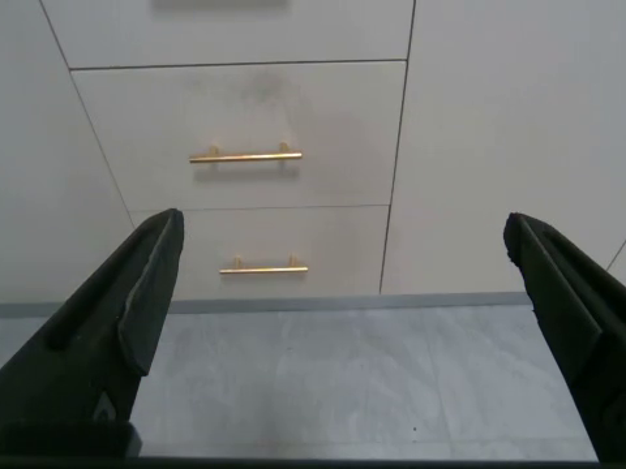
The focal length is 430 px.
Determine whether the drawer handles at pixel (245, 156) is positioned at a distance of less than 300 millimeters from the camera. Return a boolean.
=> False
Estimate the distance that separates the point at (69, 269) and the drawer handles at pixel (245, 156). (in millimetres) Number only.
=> 432
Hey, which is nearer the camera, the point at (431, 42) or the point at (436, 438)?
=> point at (431, 42)
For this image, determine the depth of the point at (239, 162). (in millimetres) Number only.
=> 600
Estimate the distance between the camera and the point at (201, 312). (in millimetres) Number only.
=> 916
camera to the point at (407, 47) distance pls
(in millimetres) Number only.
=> 492
